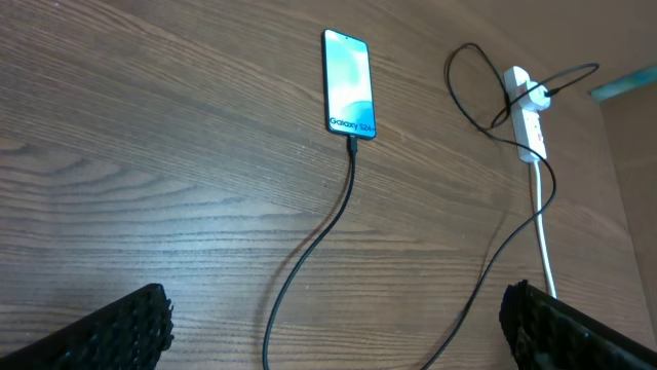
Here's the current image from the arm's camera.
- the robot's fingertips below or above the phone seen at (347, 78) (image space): below
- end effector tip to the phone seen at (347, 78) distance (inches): 16.1
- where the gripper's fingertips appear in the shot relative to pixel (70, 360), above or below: above
